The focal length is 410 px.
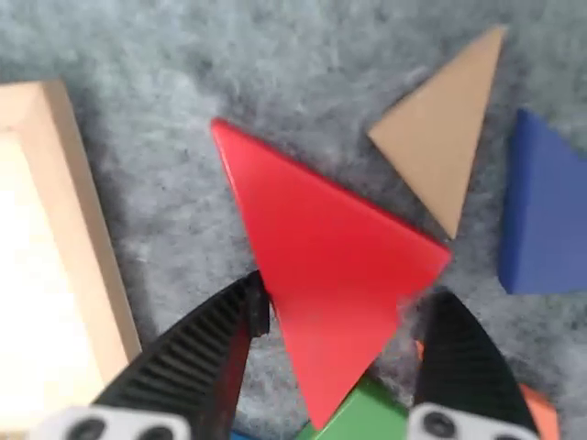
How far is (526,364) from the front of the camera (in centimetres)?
12.5

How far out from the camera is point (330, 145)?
0.336 ft

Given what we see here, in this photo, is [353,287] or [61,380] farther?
[61,380]

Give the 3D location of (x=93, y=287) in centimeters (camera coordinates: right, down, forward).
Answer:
(-5.6, 1.8, 11.0)

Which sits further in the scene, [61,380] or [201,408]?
[61,380]

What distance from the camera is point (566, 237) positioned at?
0.10 metres

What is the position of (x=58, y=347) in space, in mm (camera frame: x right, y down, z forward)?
(-77, 40, 131)

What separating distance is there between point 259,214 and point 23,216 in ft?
0.22

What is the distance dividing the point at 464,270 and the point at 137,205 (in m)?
0.09

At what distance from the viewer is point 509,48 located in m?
0.09

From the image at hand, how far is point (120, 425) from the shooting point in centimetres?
7.0

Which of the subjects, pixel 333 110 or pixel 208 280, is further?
pixel 208 280

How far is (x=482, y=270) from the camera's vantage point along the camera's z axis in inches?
4.50

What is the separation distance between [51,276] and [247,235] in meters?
0.06

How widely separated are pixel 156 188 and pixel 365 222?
0.182 ft

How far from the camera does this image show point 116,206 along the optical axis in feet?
0.37

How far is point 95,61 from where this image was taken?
9.8 centimetres
